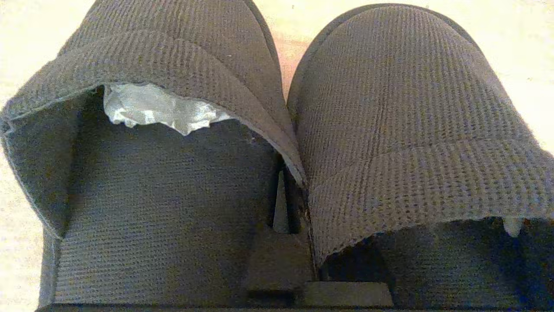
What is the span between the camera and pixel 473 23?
0.26 metres
